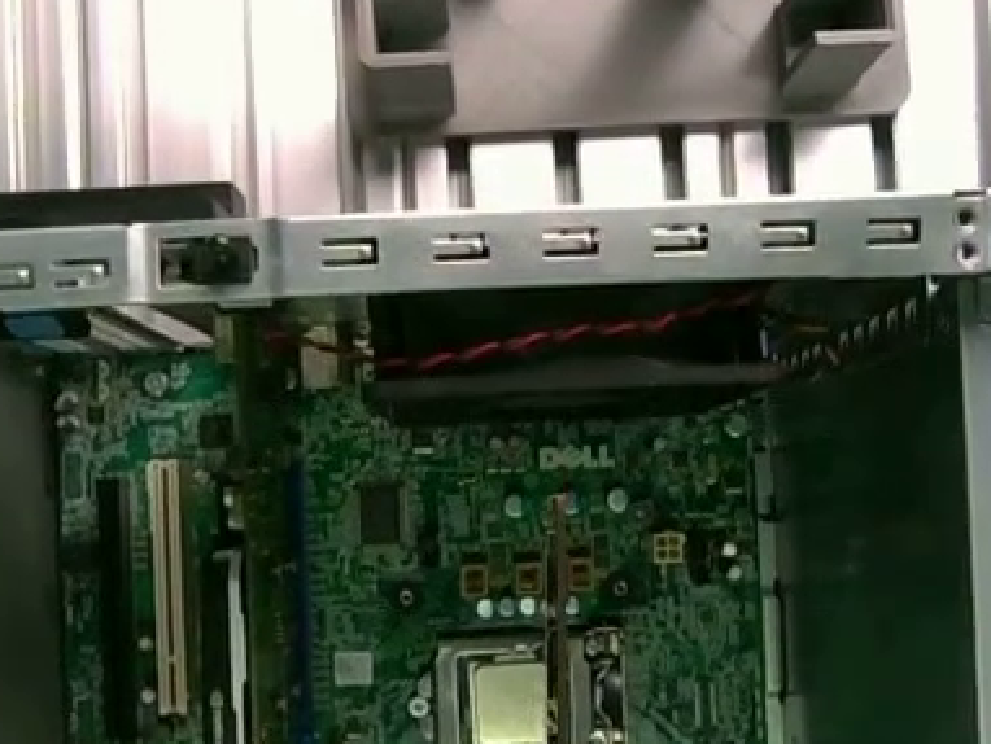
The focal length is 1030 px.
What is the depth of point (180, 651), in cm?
34.5
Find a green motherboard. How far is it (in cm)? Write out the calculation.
Position in the image: (307, 576)
Edge pixels: (69, 694), (764, 673)
Apparent size = √((764 - 69)² + (694 - 673)²) = 695 px
True size ≈ 24.3 cm
Distance from the camera = focal length · true size / apparent size = 1030 · 24.3 / 695 = 36.0 cm
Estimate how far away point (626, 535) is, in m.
0.363
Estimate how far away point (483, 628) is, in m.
0.360
